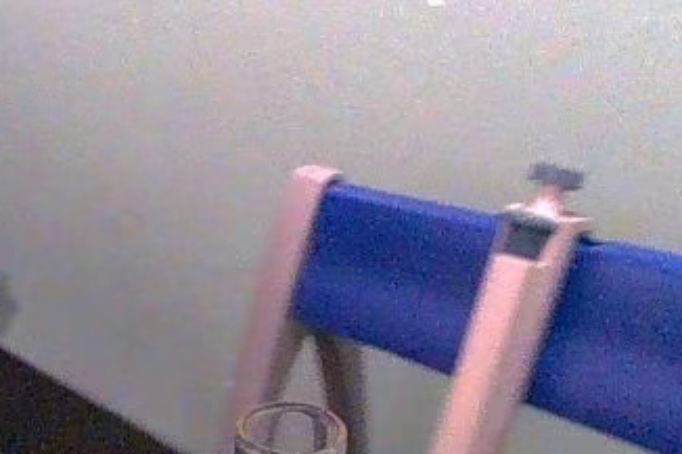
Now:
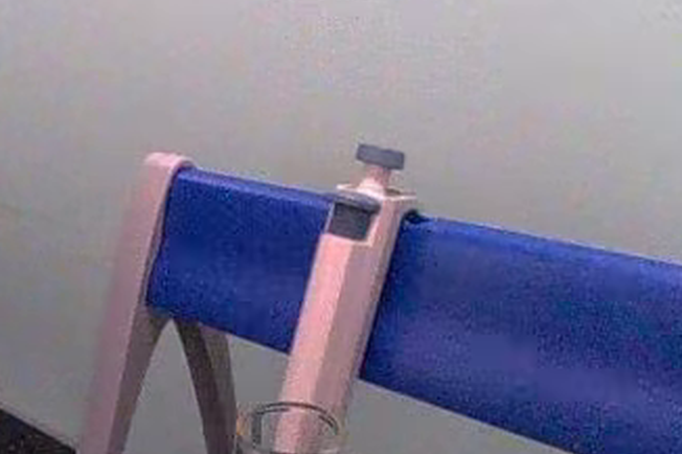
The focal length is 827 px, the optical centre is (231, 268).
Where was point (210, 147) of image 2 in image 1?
[344, 161]
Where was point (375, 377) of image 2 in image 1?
[540, 401]
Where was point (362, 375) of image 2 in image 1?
[528, 398]
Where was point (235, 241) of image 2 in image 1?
[388, 257]
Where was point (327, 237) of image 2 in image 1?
[499, 256]
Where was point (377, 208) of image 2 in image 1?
[553, 228]
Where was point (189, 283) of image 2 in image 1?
[337, 297]
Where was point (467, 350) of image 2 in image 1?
[641, 377]
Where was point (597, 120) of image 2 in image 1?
out of view
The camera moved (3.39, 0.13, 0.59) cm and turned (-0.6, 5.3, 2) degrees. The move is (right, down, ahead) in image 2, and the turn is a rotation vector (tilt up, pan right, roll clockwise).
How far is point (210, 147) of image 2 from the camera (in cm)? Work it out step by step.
Match in image 1: (344, 161)
Lens distortion: small
Without the rotation = (344, 161) rotated by (0.6, -5.3, -2) degrees = (263, 151)
Parallax in x = 263 - 210 = 53 px
Pixels from centre = 263 - 231 = 32 px
Depth = (focal length * move right - pixels from centre * move ahead) / parallax = (827 * 3.39 - 32 * 0.59) / 53 = (2803.53 - 18.88) / 53 = 2784.65 / 53 = 52.5 cm
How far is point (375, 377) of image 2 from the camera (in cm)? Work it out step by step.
Match in image 1: (540, 401)
Lens distortion: small
Without the rotation = (540, 401) rotated by (0.6, -5.3, -2) degrees = (459, 379)
Parallax in x = 459 - 375 = 84 px
Pixels from centre = 459 - 231 = 228 px
Depth = (focal length * move right - pixels from centre * move ahead) / parallax = (827 * 3.39 - 228 * 0.59) / 84 = (2803.53 - 134.52) / 84 = 2669.01 / 84 = 31.8 cm
